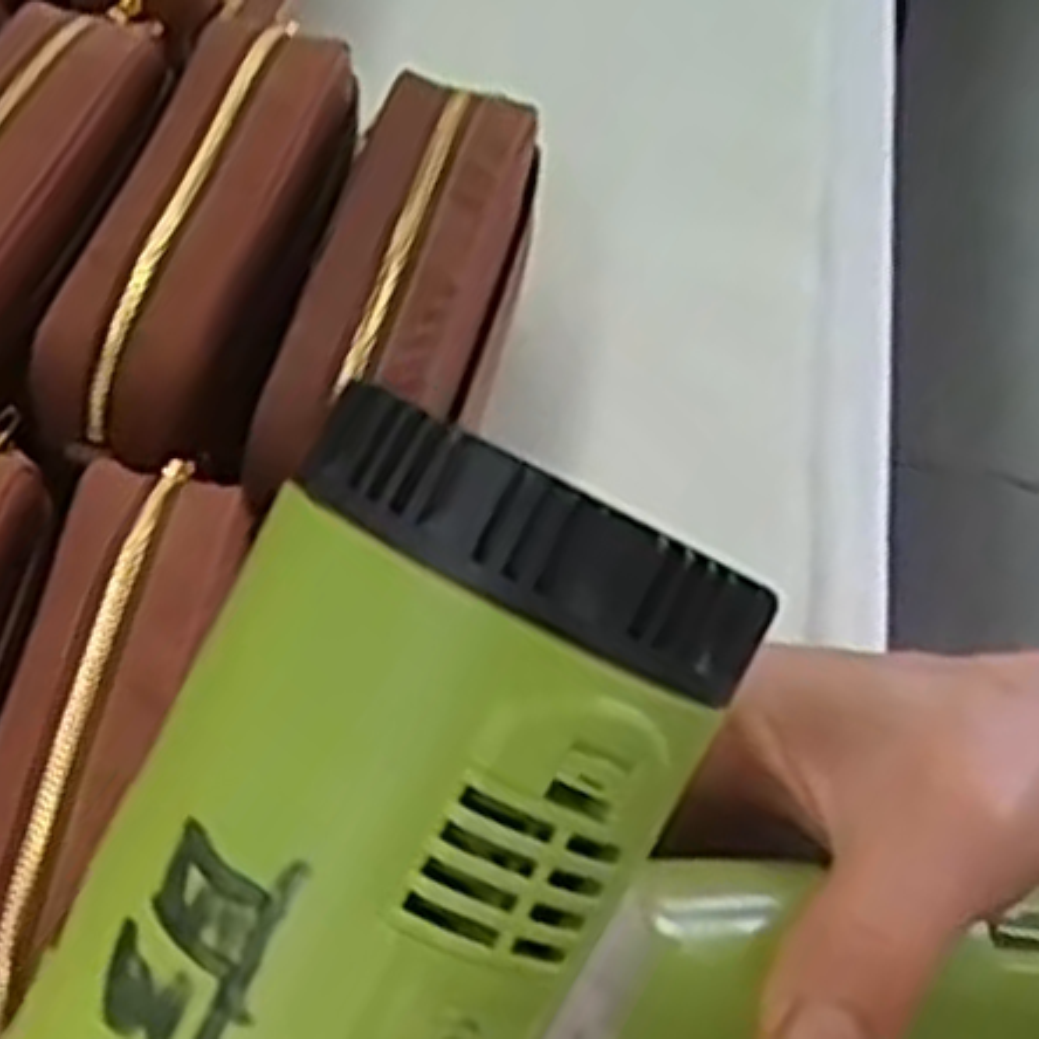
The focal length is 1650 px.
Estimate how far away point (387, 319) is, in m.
0.532
